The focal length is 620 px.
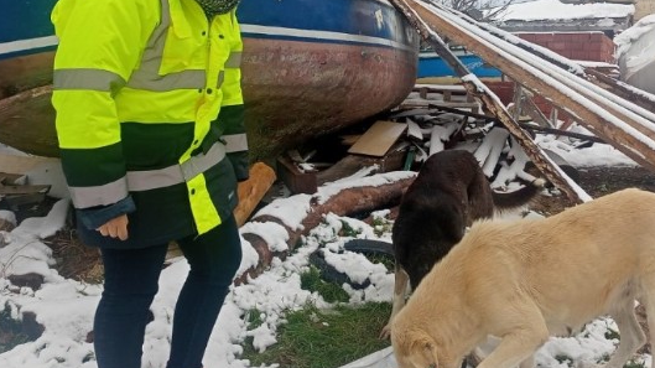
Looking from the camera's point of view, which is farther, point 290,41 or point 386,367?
point 290,41

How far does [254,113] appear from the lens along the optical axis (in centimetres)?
530

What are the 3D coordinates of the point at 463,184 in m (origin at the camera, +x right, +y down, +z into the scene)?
(1.01, 0.00, 4.49)

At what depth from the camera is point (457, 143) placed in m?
7.85

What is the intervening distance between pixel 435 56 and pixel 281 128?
25.0ft

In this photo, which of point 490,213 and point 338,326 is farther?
point 490,213

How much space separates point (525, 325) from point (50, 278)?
125 inches

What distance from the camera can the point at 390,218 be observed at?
5767 millimetres

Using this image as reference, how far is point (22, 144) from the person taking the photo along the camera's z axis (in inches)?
185

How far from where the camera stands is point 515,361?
2.76m

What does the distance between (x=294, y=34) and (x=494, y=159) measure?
3214 millimetres

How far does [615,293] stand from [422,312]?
958 millimetres

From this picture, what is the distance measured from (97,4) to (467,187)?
3165 mm

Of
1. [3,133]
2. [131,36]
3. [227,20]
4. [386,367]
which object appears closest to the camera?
[131,36]

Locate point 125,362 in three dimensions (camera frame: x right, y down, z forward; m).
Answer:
(-0.80, 0.71, 2.58)

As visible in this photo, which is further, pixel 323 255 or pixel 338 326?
pixel 323 255

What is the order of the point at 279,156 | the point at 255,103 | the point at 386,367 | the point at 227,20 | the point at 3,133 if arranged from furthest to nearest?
the point at 279,156 → the point at 255,103 → the point at 3,133 → the point at 386,367 → the point at 227,20

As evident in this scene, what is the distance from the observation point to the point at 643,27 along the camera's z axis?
14.9m

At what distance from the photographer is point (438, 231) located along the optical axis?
380cm

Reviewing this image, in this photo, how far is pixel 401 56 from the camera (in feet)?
26.2

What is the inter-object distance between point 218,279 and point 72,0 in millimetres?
1287

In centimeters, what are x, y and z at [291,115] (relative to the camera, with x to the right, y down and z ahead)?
(-33, -65, 582)

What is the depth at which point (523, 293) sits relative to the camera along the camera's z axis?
113 inches
